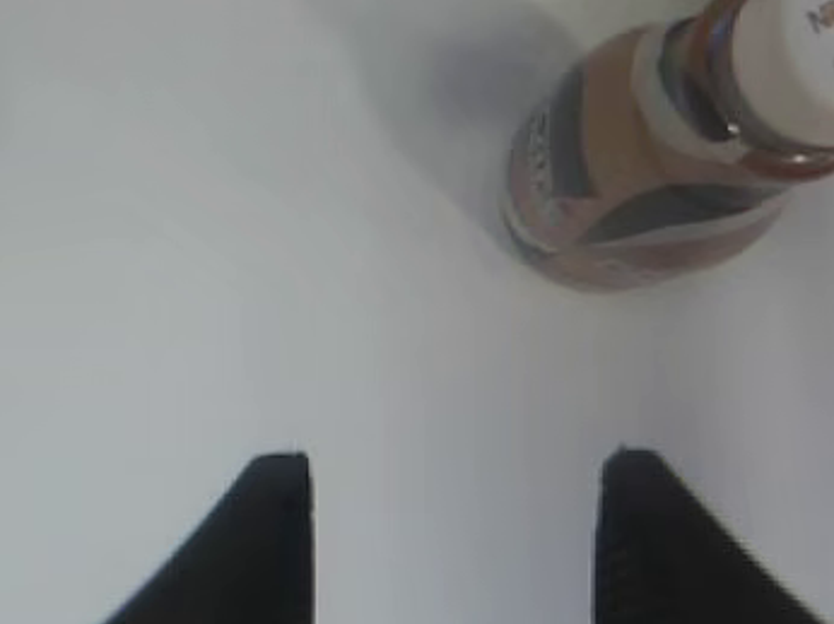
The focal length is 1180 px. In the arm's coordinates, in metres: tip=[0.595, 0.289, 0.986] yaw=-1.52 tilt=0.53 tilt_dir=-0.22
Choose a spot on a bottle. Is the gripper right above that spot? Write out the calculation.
Bottle: at (666, 150)
Spot straight below the gripper: (327, 449)
Gap right in the image ≈ 0.057 m
Gap up in the image ≈ 0.062 m
Image right, in the arm's axes = (cos(yaw), sin(yaw)) = (cos(-1.52), sin(-1.52)) = (0.051, -0.999)
Image up, in the arm's axes = (-sin(yaw), cos(yaw)) = (0.999, 0.051)
Move = gap right · image right + gap up · image up = 0.057 · (0.051, -0.999) + 0.062 · (0.999, 0.051) = (0.065, -0.054) m
New position = tip + move = (0.595, 0.289) + (0.065, -0.054) = (0.660, 0.235) m
Distance to move = √(0.065² + (-0.054)²) = 0.085 m
Lined up (within 0.02 m)? 0.085 ≥ 0.02, so no
